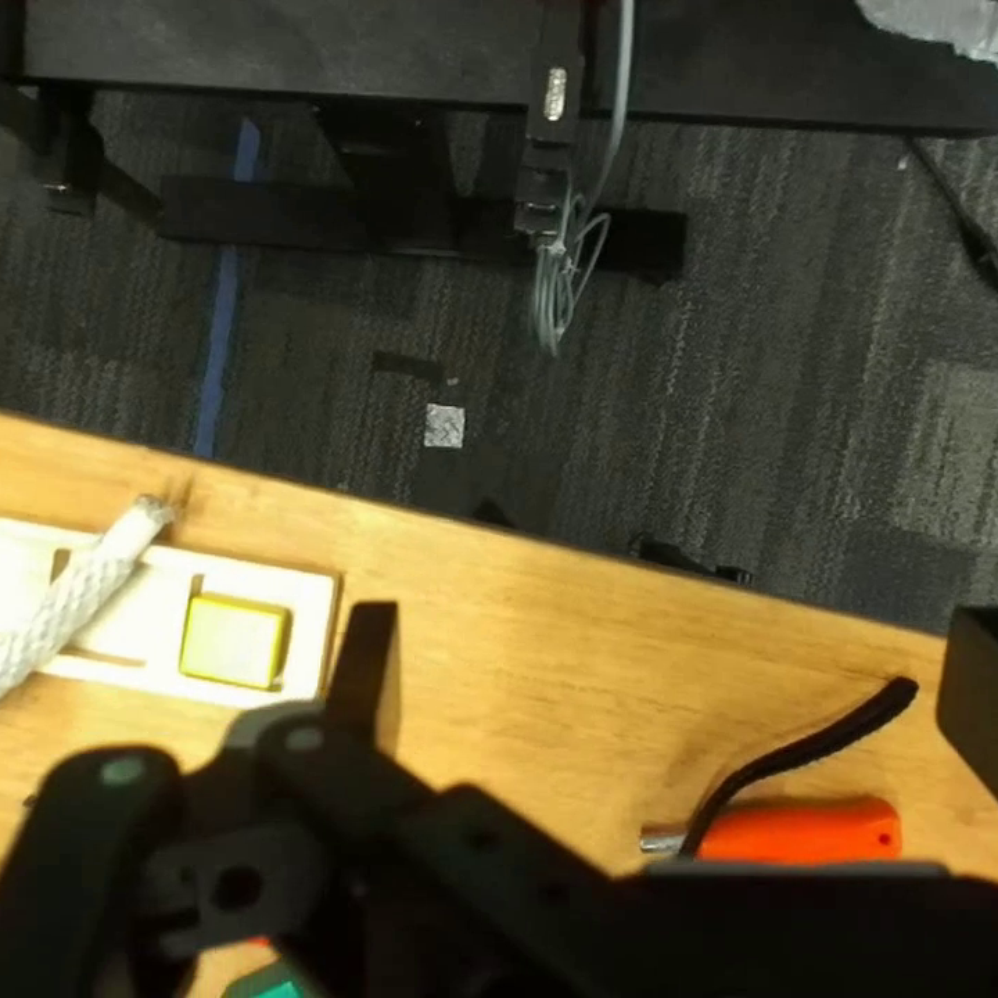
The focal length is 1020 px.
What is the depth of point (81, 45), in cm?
41.6
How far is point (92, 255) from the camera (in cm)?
124.5
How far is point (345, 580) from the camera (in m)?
0.378
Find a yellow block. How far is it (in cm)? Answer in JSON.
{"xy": [237, 628], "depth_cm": 36.7}
